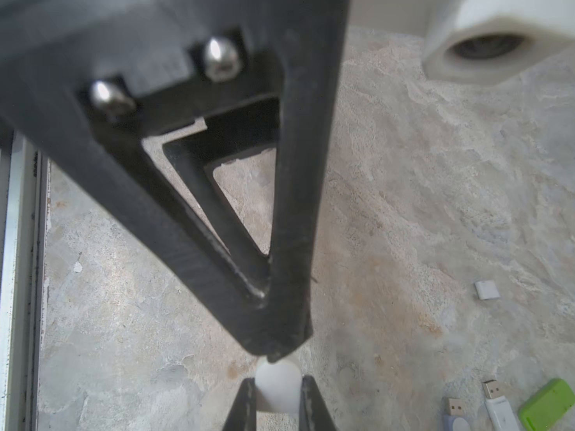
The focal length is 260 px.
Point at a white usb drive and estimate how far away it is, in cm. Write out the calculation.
Position in the image: (274, 396)
Edge pixels: (254, 383), (300, 388)
Apparent size = √((300 - 254)² + (388 - 383)²) = 46 px
Physical size ≈ 1.5 cm
Depth = focal length · physical size / apparent size = 260 · 1.5 / 46 = 8.5 cm
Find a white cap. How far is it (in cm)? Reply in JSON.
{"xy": [487, 289], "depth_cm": 25.9}
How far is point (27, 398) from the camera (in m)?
0.19
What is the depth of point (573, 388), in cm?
24.4
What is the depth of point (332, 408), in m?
0.21
